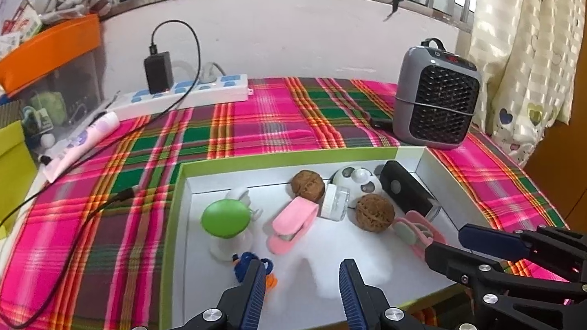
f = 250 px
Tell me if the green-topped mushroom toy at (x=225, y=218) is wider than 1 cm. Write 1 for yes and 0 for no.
1

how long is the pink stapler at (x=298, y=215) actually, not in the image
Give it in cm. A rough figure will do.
5 cm

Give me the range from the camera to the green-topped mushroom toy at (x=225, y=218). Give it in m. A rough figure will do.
0.16 m

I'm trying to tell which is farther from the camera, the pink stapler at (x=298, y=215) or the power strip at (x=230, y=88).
the power strip

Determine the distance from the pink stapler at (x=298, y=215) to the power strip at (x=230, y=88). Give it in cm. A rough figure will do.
28 cm

